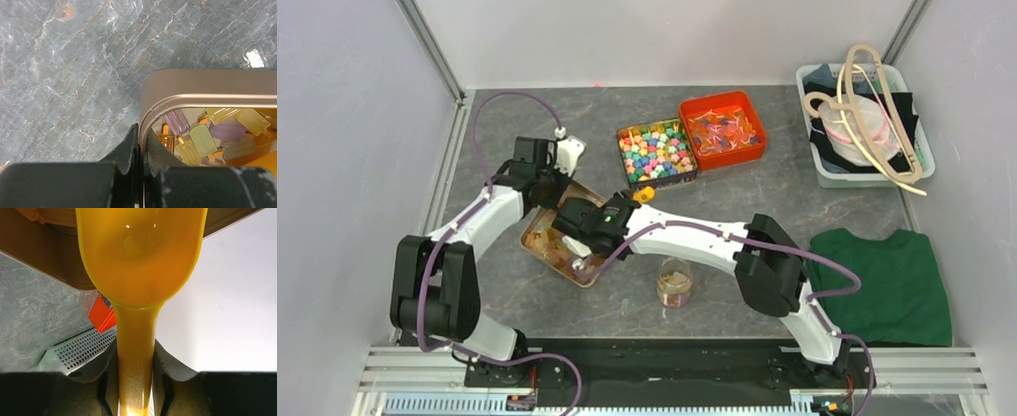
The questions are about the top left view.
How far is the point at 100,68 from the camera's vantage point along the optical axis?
8.47 inches

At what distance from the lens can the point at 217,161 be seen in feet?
0.605

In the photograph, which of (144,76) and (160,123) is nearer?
(160,123)

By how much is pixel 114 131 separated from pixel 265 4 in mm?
198

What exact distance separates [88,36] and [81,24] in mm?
15

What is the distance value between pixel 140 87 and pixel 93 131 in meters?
0.081

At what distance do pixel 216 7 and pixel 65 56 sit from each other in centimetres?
16.8

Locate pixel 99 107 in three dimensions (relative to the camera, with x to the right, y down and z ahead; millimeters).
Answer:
(-46, 5, 226)

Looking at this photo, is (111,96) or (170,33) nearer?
(170,33)

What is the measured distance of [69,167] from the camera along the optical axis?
1.36 inches

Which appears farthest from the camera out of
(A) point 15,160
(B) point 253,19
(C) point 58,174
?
(A) point 15,160

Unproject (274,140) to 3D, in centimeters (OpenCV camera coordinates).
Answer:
(12.5, 3.4, 17.1)

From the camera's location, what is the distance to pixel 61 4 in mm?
208

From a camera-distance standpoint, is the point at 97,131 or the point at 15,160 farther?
the point at 15,160

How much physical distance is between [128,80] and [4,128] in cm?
18.9

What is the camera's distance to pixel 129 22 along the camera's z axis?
19.7 cm

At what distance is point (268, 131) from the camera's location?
0.170 meters

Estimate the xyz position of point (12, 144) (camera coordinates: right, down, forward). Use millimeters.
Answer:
(-173, 56, 267)

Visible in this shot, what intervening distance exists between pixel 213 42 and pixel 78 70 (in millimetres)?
148

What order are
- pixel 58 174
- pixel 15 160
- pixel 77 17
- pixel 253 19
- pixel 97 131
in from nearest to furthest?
pixel 58 174 < pixel 253 19 < pixel 77 17 < pixel 97 131 < pixel 15 160

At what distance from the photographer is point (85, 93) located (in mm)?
226

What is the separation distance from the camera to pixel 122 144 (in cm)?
10.4

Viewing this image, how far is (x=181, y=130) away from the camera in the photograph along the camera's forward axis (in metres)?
0.179
